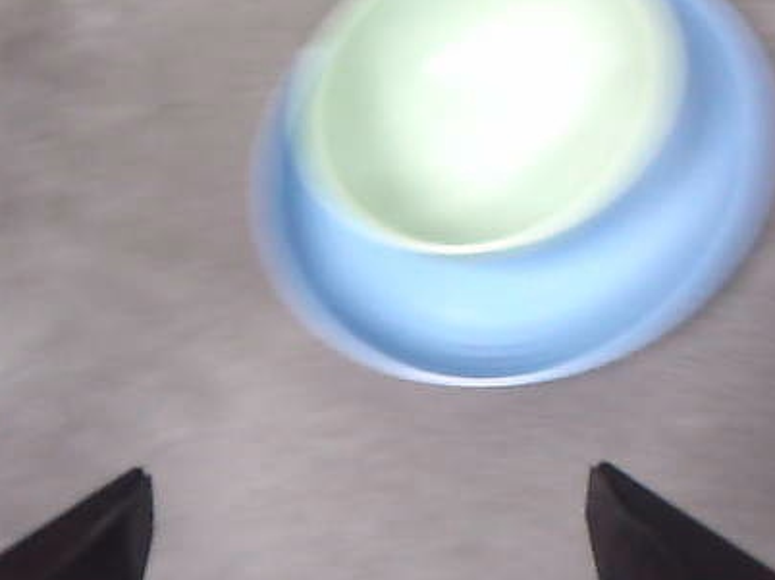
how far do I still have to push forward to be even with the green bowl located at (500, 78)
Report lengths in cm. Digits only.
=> 29.1
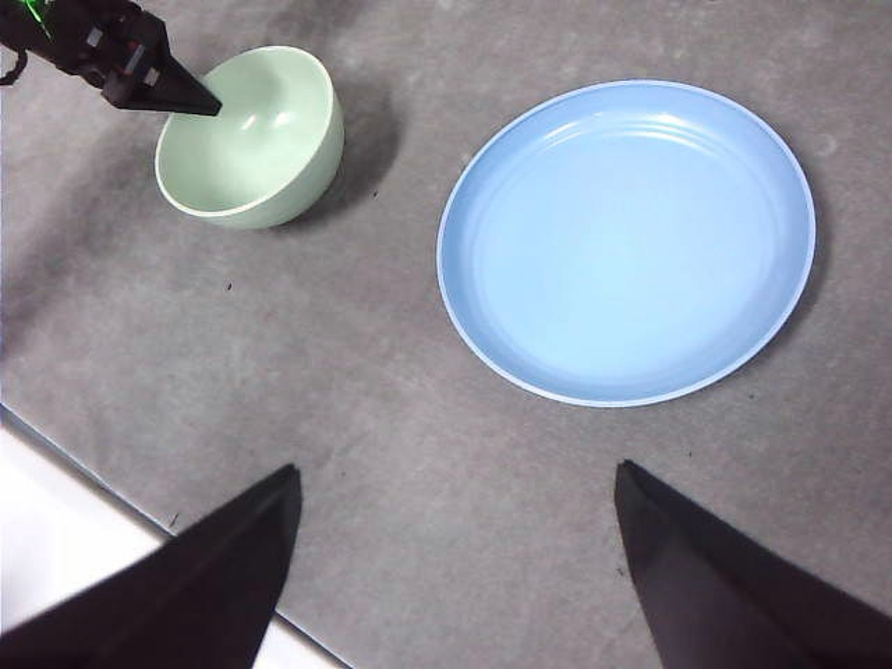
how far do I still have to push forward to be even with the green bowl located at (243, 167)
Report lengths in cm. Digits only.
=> 38.0
